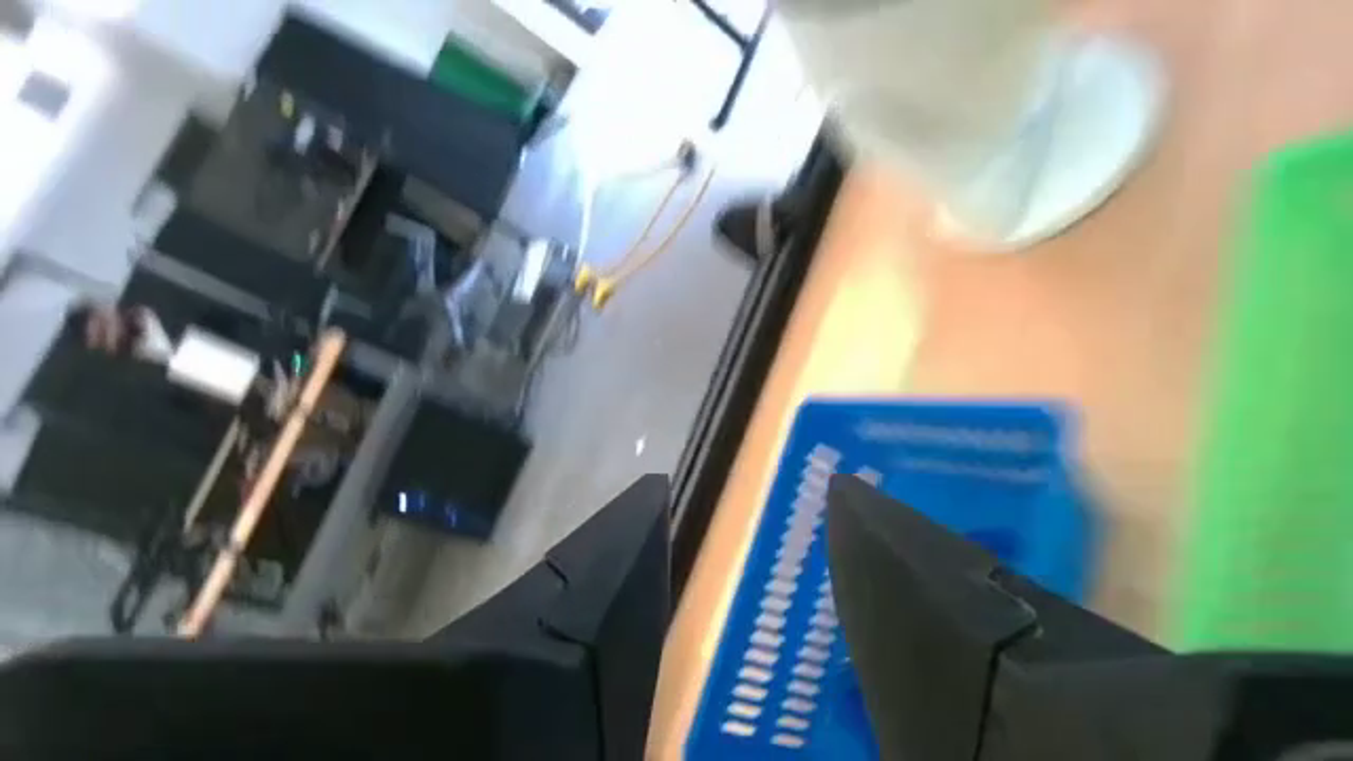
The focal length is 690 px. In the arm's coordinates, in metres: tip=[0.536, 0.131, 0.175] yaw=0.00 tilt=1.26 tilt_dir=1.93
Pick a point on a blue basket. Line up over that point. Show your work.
Blue basket: at (965, 470)
Spot straight below the gripper: (1161, 727)
Gap right in the picture ≈ -0.023 m
Gap up in the picture ≈ 0.095 m
Picture right, in the arm's axes = (cos(yaw), sin(yaw)) = (cos(0.00), sin(0.00)) = (1.000, 0.000)
Picture up, in the arm's axes = (-sin(yaw), cos(yaw)) = (0.000, 1.000)
Move = gap right × picture right + gap up × picture up = -0.023 × (1.000, 0.000) + 0.095 × (0.000, 1.000) = (-0.023, 0.095) m
Goal = tip + move = (0.536, 0.131) + (-0.023, 0.095) = (0.513, 0.226) m
Length of the move = √((-0.023)² + 0.095²) = 0.098 m
Lined up before the move (within 0.02 m)? 0.098 ≥ 0.02, so no
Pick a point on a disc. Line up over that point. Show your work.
Disc: at (1102, 123)
Spot straight below the gripper: (1161, 727)
Gap right in the picture ≈ 0.082 m, after correcting for the viewing angle (in raw pixels, the point is left of the landing spot)
Gap up in the picture ≈ 0.211 m
Picture right, in the arm's axes = (cos(yaw), sin(yaw)) = (cos(0.00), sin(0.00)) = (1.000, 0.000)
Picture up, in the arm's axes = (-sin(yaw), cos(yaw)) = (0.000, 1.000)
Move = gap right × picture right + gap up × picture up = 0.082 × (1.000, 0.000) + 0.211 × (0.000, 1.000) = (0.082, 0.211) m
Goal = tip + move = (0.536, 0.131) + (0.082, 0.211) = (0.618, 0.342) m
Length of the move = √(0.082² + 0.211²) = 0.226 m
Lined up before the move (within 0.02 m)? 0.226 ≥ 0.02, so no
